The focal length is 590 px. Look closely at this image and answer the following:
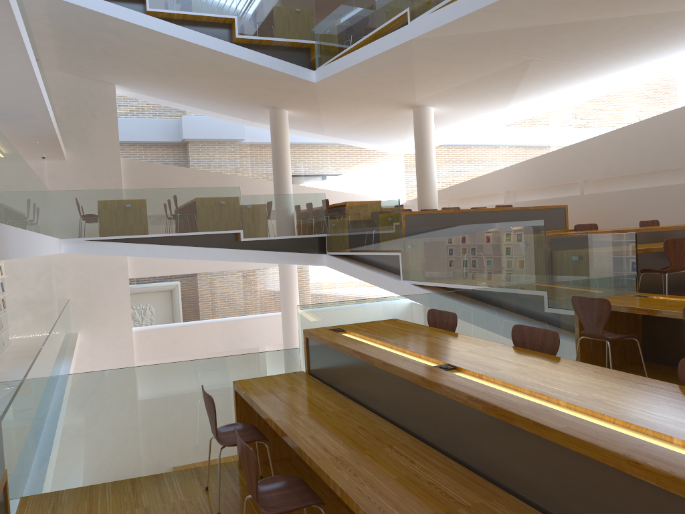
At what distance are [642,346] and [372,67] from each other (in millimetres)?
6256

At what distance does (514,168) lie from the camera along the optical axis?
12.4m

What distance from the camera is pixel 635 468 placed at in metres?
1.65

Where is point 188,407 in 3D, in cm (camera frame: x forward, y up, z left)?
(417, -106, 108)

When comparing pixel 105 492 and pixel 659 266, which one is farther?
pixel 659 266

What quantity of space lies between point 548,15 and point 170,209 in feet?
21.3

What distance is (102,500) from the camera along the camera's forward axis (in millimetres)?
3738

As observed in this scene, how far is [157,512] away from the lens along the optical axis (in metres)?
3.54

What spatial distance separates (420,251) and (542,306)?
344cm

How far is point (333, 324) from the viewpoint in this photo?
4.49 meters

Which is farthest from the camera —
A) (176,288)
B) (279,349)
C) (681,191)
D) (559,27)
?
(279,349)

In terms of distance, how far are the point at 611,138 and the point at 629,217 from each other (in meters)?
1.40

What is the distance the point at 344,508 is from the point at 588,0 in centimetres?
607

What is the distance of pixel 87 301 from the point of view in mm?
13573

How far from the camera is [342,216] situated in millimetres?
10476

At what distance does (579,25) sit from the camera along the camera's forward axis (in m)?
7.61

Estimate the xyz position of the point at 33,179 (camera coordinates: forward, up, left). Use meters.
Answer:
(6.90, 0.91, 3.59)

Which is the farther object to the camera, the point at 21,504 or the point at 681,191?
the point at 681,191

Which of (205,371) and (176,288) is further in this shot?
(176,288)

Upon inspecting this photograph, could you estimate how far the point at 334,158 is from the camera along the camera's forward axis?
16.2m

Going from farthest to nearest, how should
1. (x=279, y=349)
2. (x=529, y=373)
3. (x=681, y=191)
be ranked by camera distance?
(x=279, y=349)
(x=681, y=191)
(x=529, y=373)

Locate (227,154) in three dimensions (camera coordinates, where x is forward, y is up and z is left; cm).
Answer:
(1512, 260, 292)

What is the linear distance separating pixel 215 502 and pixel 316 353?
3.71 ft
